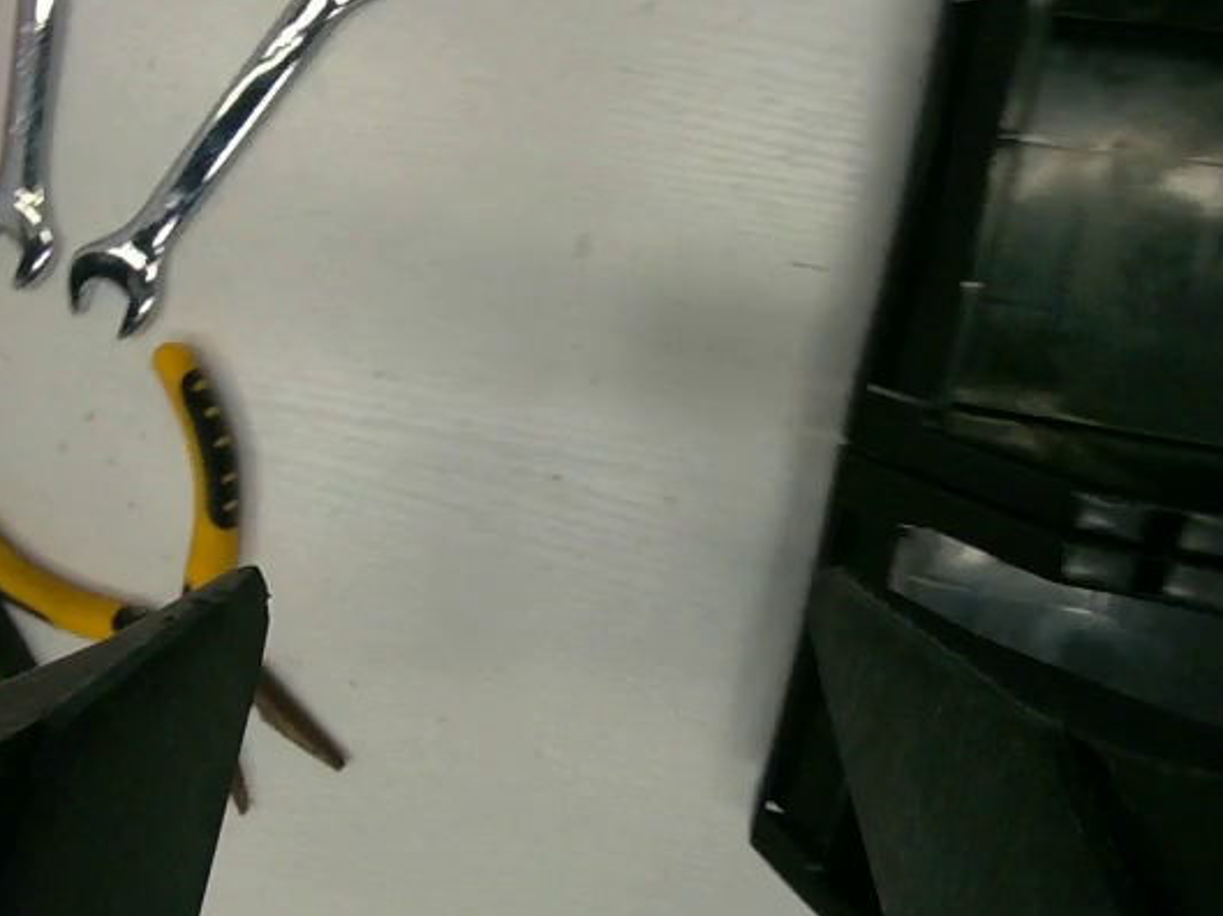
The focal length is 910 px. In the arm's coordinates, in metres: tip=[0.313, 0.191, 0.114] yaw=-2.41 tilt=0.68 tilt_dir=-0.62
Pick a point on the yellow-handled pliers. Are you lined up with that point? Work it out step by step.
Yellow-handled pliers: pixel (95, 616)
Spot straight below the gripper: (611, 456)
Gap right in the image ≈ -0.169 m
Gap up in the image ≈ -0.055 m
Image right, in the arm's axes = (cos(yaw), sin(yaw)) = (cos(-2.41), sin(-2.41)) = (-0.744, -0.668)
Image up, in the arm's axes = (-sin(yaw), cos(yaw)) = (0.668, -0.744)
Move = gap right × image right + gap up × image up = -0.169 × (-0.744, -0.668) + (-0.055) × (0.668, -0.744) = (0.089, 0.154) m
New position = tip + move = (0.313, 0.191) + (0.089, 0.154) = (0.402, 0.345) m
Length of the move = √(0.089² + 0.154²) = 0.178 m
Lined up (within 0.02 m)? 0.178 ≥ 0.02, so no
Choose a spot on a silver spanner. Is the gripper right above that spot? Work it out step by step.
Silver spanner: pixel (130, 257)
Spot straight below the gripper: (611, 456)
Gap right in the image ≈ -0.146 m
Gap up in the image ≈ 0.060 m
Image right, in the arm's axes = (cos(yaw), sin(yaw)) = (cos(-2.41), sin(-2.41)) = (-0.744, -0.668)
Image up, in the arm's axes = (-sin(yaw), cos(yaw)) = (0.668, -0.744)
Move = gap right × image right + gap up × image up = -0.146 × (-0.744, -0.668) + 0.060 × (0.668, -0.744) = (0.149, 0.053) m
New position = tip + move = (0.313, 0.191) + (0.149, 0.053) = (0.462, 0.244) m
Length of the move = √(0.149² + 0.053²) = 0.158 m
Lined up (within 0.02 m)? 0.158 ≥ 0.02, so no
